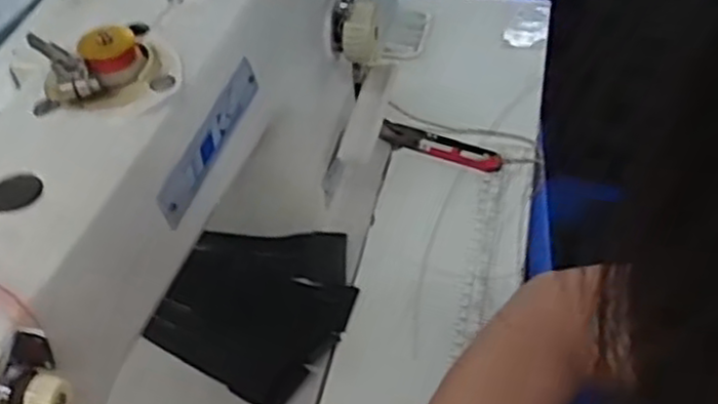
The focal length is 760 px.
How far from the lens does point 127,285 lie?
311mm

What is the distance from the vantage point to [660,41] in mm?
863

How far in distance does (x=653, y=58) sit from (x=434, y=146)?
39.0 centimetres

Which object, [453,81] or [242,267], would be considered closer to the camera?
[242,267]

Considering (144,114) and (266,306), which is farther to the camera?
(266,306)

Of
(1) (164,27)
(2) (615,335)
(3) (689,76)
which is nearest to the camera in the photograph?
(1) (164,27)

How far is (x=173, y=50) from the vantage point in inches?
13.87

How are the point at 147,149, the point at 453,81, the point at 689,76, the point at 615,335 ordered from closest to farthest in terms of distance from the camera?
the point at 147,149
the point at 615,335
the point at 453,81
the point at 689,76

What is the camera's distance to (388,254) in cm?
54.2

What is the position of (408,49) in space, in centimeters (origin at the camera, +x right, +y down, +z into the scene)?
(4.7, -14.5, 72.1)

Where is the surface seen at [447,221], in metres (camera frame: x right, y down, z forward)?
(0.066, 0.015, 0.567)

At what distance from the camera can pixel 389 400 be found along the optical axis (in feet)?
1.54

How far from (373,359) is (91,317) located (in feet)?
0.77

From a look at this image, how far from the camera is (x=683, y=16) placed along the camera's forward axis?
88.7 centimetres

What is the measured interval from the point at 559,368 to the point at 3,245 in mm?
273

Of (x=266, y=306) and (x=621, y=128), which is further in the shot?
(x=621, y=128)

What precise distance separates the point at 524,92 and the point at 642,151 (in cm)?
30.7

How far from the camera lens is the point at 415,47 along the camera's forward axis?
28.57 inches

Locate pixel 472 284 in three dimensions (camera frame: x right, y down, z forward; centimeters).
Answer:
(7.8, 5.7, 52.4)

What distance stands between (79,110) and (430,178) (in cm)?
33.0

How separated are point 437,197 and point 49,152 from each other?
339 millimetres

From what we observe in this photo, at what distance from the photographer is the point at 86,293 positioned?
292 mm

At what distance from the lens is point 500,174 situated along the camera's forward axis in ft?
1.96
